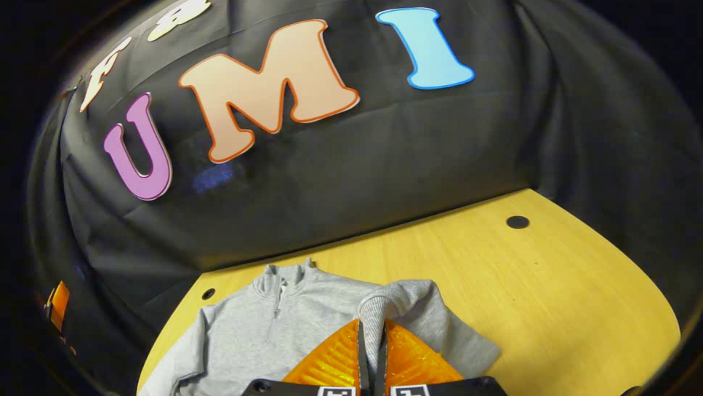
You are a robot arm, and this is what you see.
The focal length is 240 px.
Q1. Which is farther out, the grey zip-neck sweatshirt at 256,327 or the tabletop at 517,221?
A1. The tabletop, by depth.

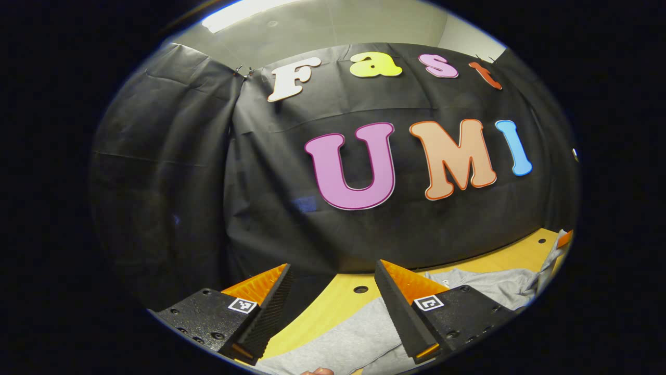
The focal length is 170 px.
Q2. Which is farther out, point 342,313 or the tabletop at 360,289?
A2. The tabletop at 360,289, by depth.

